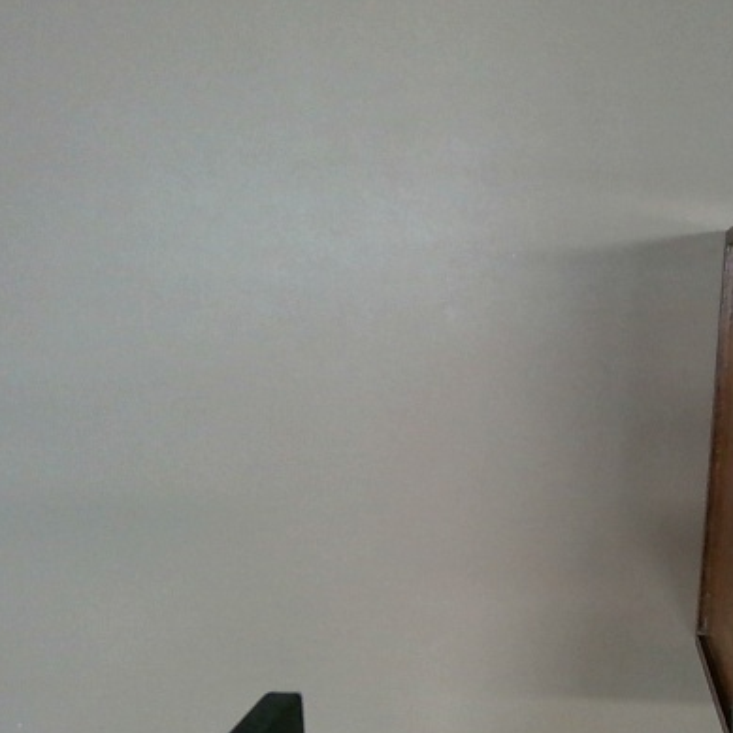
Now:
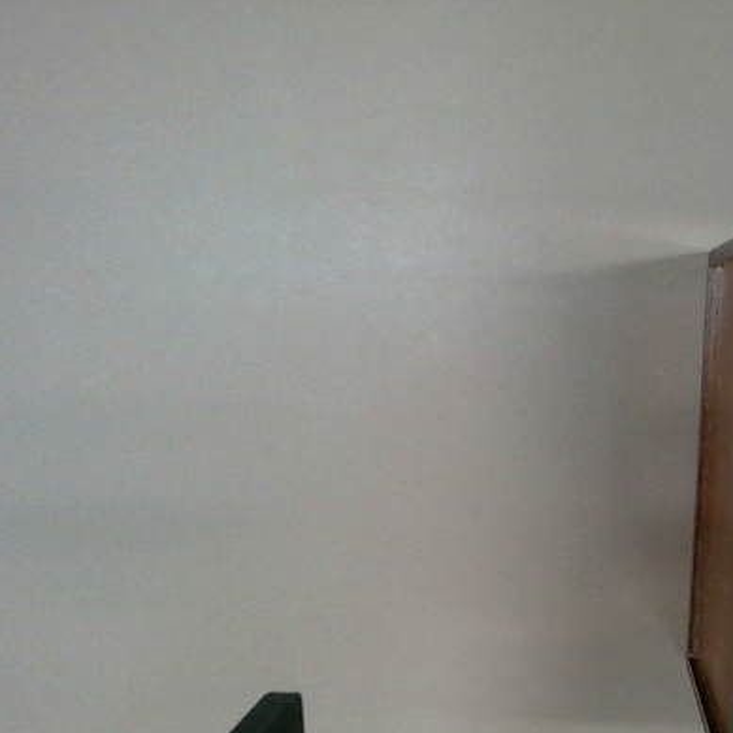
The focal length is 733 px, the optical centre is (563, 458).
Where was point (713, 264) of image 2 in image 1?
[730, 243]
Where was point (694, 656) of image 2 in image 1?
[704, 634]
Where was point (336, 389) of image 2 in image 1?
[352, 363]
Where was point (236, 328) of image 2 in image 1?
[253, 301]
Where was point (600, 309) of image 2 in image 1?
[616, 287]
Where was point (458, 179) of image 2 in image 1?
[477, 155]
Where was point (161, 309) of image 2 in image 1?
[178, 282]
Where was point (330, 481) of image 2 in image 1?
[345, 455]
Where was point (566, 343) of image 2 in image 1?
[582, 321]
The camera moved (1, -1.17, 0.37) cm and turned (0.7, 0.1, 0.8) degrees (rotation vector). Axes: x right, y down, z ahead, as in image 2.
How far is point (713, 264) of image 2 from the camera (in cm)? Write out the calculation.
In image 1: (730, 243)
Lens distortion: small
With the camera's turn undone = (730, 243) rotated by (-0.7, -0.1, -0.8) degrees = (725, 250)
Disparity in y = 250 - 264 = -14 px
Pixels from centre = 250 - 458 = -208 px
Depth = (focal length × move down - pixels from centre × move ahead) / disparity = (733 × (-1.17) - (-208) × 0.37) / (-14) = (-857.61 - (-76.96)) / (-14) = -780.65 / (-14) = 55.8 cm
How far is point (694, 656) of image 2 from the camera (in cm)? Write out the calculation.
In image 1: (704, 634)
Lens distortion: small
With the camera's turn undone = (704, 634) rotated by (-0.7, -0.1, -0.8) degrees = (706, 641)
Disparity in y = 641 - 656 = -15 px
Pixels from centre = 641 - 458 = 183 px
Depth = (focal length × move down - pixels from centre × move ahead) / disparity = (733 × (-1.17) - 183 × 0.37) / (-15) = (-857.61 - 67.71) / (-15) = -925.32 / (-15) = 61.7 cm
